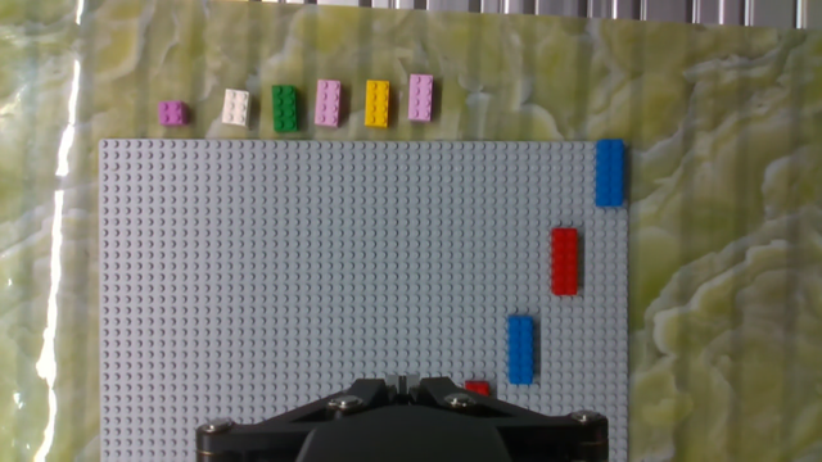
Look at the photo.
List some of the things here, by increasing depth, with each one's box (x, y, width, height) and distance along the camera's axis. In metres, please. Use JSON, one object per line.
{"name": "pink lego brick", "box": [158, 100, 30, 26], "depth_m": 0.412}
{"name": "green lego brick", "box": [272, 85, 26, 47], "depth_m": 0.412}
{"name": "white lego brick", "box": [222, 89, 28, 39], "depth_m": 0.412}
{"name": "red lego brick", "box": [551, 228, 27, 67], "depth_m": 0.412}
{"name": "pink lego brick", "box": [315, 80, 27, 47], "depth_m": 0.413}
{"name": "blue lego brick", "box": [595, 140, 29, 67], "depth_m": 0.414}
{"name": "blue lego brick", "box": [509, 316, 25, 69], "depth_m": 0.414}
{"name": "yellow lego brick", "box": [365, 80, 24, 48], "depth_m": 0.415}
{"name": "pink lego brick", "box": [408, 74, 25, 48], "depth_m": 0.416}
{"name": "red lego brick", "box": [464, 380, 27, 17], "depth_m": 0.416}
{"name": "gray lego baseplate", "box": [99, 140, 529, 322], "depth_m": 0.419}

